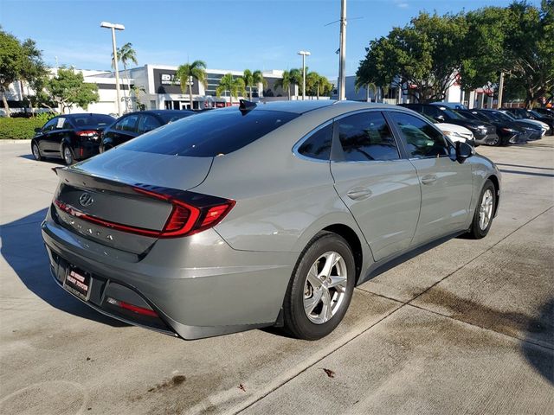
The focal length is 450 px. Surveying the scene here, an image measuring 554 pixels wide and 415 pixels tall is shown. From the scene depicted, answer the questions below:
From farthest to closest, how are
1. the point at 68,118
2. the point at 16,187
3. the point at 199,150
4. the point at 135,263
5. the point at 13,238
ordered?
the point at 68,118, the point at 16,187, the point at 13,238, the point at 199,150, the point at 135,263

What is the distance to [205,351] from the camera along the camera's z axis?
120 inches

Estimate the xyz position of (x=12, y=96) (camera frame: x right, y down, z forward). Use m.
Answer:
(-33.69, -14.17, 57.28)

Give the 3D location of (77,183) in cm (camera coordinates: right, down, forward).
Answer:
(-130, -16, 294)

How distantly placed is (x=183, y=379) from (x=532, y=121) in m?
23.5

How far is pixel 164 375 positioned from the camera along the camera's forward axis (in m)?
2.77

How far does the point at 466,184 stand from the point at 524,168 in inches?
353

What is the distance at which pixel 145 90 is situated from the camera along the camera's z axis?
62.3 meters

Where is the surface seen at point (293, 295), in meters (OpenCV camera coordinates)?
(0.10, 0.56, 2.85)

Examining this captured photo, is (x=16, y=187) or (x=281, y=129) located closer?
(x=281, y=129)

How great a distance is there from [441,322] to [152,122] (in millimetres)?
8171

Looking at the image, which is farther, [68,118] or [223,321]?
[68,118]

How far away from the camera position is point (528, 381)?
268 cm

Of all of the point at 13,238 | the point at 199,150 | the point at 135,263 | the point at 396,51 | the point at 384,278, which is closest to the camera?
the point at 135,263

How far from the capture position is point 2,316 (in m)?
3.58

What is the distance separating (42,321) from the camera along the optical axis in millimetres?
3480

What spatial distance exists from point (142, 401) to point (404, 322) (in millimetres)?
1969

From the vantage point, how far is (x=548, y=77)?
1318 inches

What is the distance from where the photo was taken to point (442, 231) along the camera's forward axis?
4.45 m

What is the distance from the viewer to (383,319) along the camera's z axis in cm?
348

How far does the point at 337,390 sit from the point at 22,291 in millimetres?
3002

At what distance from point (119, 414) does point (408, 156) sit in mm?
2944

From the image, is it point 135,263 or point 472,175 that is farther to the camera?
point 472,175
